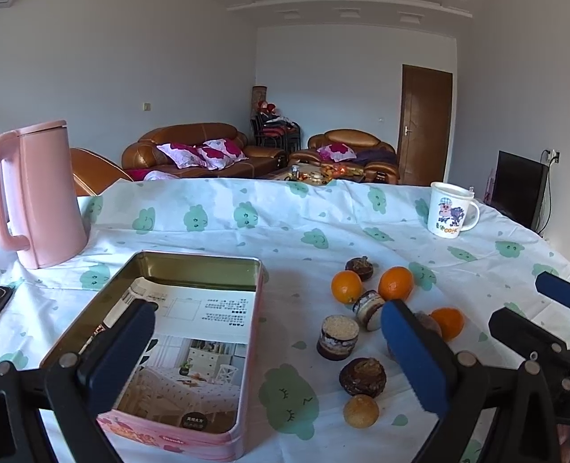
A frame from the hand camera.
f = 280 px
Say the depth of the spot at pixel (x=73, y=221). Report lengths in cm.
Approx. 33.6 centimeters
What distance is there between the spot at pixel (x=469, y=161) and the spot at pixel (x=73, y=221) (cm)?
Approx. 407.5 centimeters
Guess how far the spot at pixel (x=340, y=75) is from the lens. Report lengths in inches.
Approx. 155.4 inches
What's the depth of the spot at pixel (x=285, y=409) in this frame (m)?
Approx. 0.172 meters
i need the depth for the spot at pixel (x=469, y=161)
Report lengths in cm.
Approx. 305.3 centimeters
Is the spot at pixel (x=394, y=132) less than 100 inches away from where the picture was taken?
No
